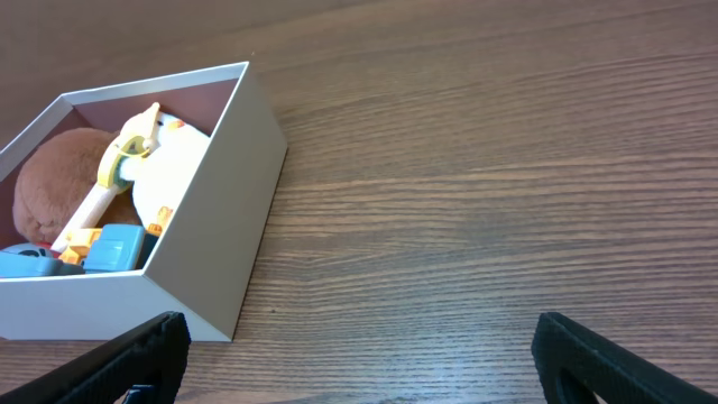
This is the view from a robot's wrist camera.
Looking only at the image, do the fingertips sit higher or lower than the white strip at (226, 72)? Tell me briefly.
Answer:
The fingertips are lower in the image.
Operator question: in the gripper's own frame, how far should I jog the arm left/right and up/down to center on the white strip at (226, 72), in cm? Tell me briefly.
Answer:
You'd move 11.0 cm left and 4.3 cm up.
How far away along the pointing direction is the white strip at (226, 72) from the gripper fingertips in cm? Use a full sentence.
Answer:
The gripper's remaining advance to be level with the white strip at (226, 72) is 24.6 cm.
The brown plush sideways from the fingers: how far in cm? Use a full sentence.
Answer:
The arm's lateral step to align the jaws with the brown plush is 22.3 cm left.
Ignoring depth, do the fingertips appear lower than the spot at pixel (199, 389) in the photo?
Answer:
No.
